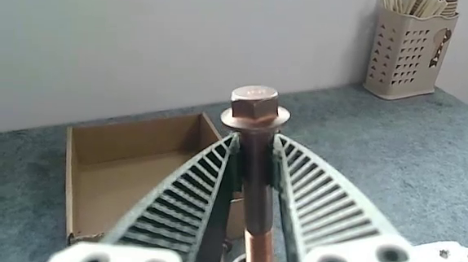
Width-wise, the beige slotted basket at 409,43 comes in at 138 millimeters.
